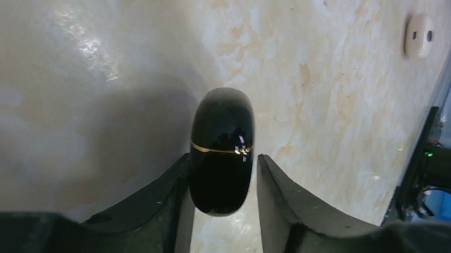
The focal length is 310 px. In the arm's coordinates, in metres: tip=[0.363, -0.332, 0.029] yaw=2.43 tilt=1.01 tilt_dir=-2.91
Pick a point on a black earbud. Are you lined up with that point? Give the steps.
Black earbud: pixel (221, 154)
Going straight down, the gripper lands at: (203, 156)
Error right in the image ≈ -0.033 m (measured in the arm's xy plane; from this camera angle, the point appears right of the landing spot)
Error up in the image ≈ 0.014 m
Image right, in the arm's axes = (cos(yaw), sin(yaw)) = (cos(2.43), sin(2.43)) = (-0.757, 0.653)
Image up, in the arm's axes = (-sin(yaw), cos(yaw)) = (-0.653, -0.757)
Move = error right × image right + error up × image up = -0.033 × (-0.757, 0.653) + 0.014 × (-0.653, -0.757) = (0.016, -0.032) m
Target = tip + move = (0.363, -0.332) + (0.016, -0.032) = (0.379, -0.364) m
Length of the move = √(0.016² + (-0.032)²) = 0.036 m
Lined up (within 0.02 m)? 0.036 ≥ 0.02, so no
